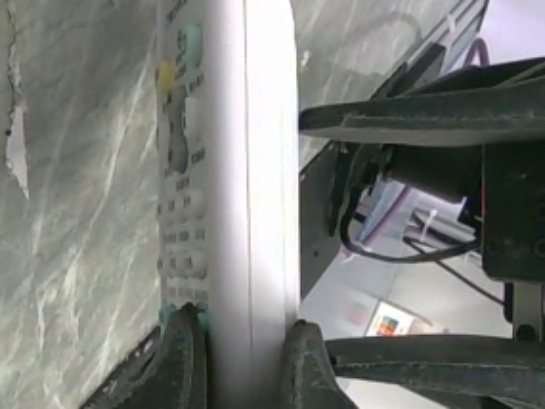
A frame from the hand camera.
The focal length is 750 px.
Query: I want to know how far the spot at (429, 348) is from the camera.
Result: Maybe 16.6 centimeters.
Query: Tell me the distance between the spot at (429, 348) and the spot at (272, 195).
Result: Best guess: 5.8 centimeters.
Query: What's the distance from my viewpoint to the spot at (178, 406)?
Result: Estimated at 9.5 centimeters.
Query: So how far away from us is the spot at (452, 316) in this picture?
Result: 97.5 centimeters, roughly.
Query: Can you estimate how far the spot at (178, 406) is from the spot at (459, 285)?
Result: About 90.0 centimeters, straight-line.
Query: Am I right that the spot at (503, 12) is closer to the camera than the spot at (459, 285), or not? Reply YES or NO.
Result: YES.
